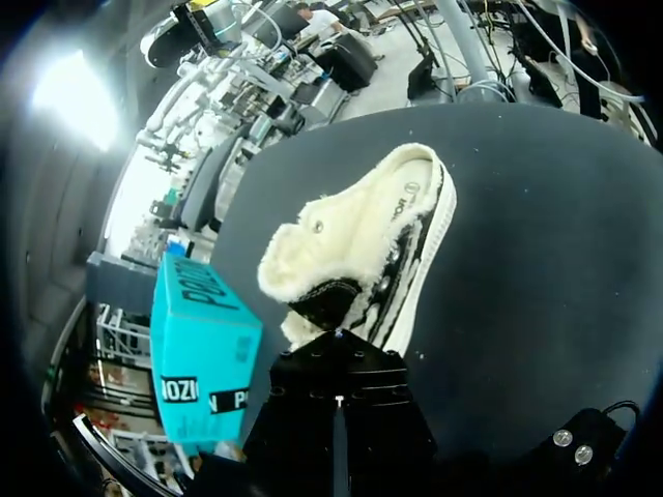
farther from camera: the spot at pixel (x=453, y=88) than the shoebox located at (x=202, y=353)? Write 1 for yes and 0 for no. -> 1
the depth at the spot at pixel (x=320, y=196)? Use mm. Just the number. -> 328
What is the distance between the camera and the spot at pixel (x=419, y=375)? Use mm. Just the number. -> 166
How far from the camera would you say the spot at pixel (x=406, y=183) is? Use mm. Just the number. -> 197
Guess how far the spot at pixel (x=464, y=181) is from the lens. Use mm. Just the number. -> 190
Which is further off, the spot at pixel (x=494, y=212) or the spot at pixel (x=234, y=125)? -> spot at pixel (x=234, y=125)
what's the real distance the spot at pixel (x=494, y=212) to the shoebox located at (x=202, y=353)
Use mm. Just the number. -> 393
